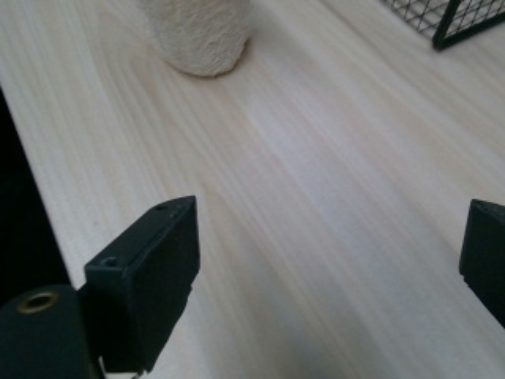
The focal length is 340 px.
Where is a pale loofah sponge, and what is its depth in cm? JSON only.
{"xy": [198, 27], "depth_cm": 17.5}
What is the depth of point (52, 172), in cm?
16.9
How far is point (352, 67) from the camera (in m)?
0.214
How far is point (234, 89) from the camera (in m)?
0.201
